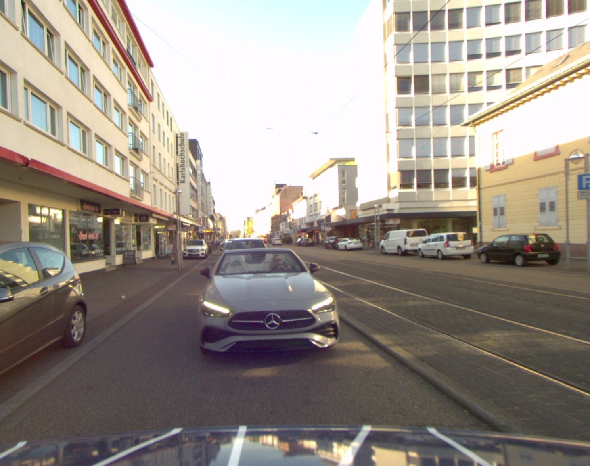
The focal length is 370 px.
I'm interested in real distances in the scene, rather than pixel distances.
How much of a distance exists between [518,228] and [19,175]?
24846mm

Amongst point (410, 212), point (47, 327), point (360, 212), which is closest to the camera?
point (47, 327)

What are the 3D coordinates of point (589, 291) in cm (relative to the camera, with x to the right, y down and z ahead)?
(780, 161, 1118)

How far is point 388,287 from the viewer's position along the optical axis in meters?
11.5

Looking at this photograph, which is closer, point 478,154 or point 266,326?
point 266,326

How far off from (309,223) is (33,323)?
75.5 meters

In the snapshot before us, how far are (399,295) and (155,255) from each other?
22.9 meters

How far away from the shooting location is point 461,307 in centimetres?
833

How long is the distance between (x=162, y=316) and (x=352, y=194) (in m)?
53.4

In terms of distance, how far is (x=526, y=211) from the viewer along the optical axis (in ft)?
75.4

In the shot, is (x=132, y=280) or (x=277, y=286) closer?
(x=277, y=286)

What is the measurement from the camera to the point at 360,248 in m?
42.5

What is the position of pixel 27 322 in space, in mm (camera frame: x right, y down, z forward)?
(-3053, 1016, 3756)

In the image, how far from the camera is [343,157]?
64054 millimetres

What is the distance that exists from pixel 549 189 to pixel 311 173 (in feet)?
192

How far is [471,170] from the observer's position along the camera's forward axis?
1577 inches

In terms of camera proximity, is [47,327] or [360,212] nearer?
[47,327]

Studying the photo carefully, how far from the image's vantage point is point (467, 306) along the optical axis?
27.6ft

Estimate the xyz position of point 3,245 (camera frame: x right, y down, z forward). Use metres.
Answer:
(-8.85, 0.38, 9.95)

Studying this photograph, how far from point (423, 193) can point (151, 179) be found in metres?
26.9

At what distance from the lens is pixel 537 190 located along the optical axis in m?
22.2

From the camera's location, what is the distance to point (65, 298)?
4.83m

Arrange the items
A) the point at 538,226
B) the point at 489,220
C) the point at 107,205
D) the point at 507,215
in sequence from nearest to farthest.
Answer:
the point at 107,205 → the point at 538,226 → the point at 507,215 → the point at 489,220
